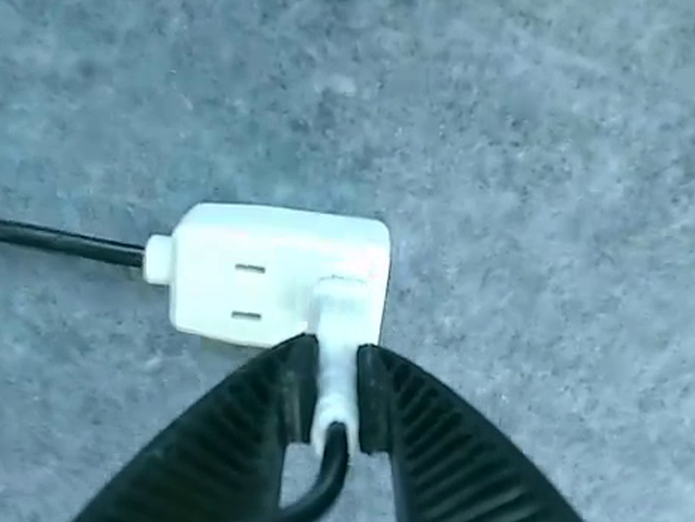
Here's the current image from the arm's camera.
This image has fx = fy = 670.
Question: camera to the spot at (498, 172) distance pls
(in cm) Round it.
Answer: The camera sees the spot at (498, 172) at a depth of 16 cm.

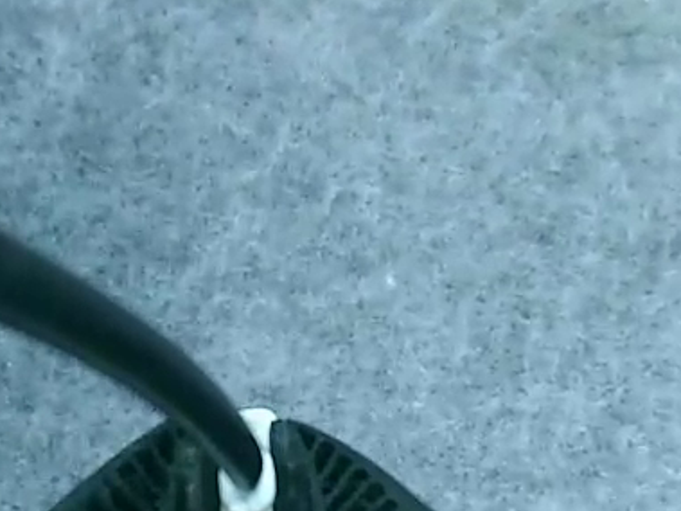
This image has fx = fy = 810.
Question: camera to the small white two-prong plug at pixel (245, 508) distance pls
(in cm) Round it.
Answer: The camera sees the small white two-prong plug at pixel (245, 508) at a depth of 12 cm.

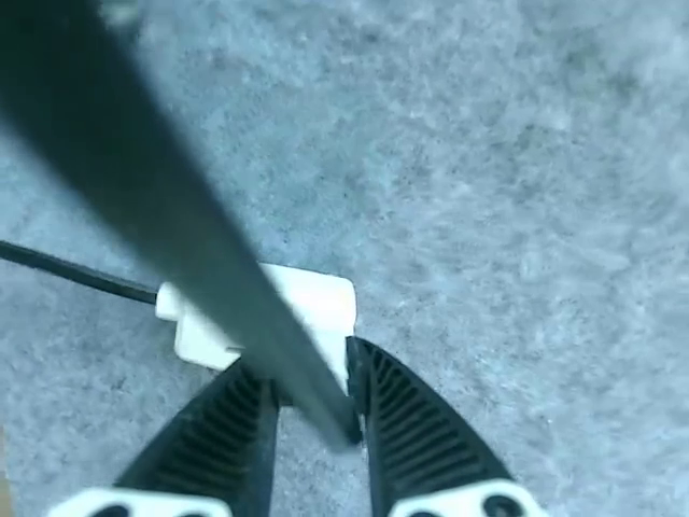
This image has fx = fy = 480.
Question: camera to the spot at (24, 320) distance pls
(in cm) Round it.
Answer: The camera sees the spot at (24, 320) at a depth of 14 cm.

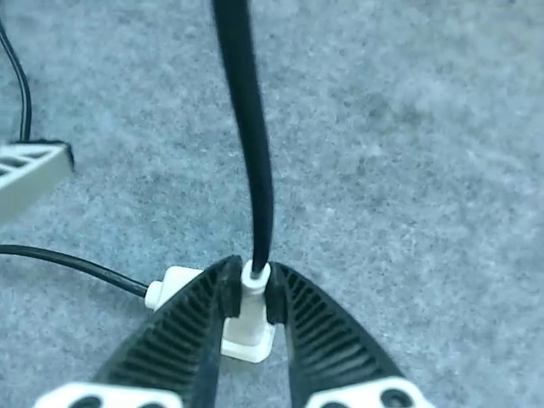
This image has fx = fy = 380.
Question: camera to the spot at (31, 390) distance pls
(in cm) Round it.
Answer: The camera sees the spot at (31, 390) at a depth of 15 cm.

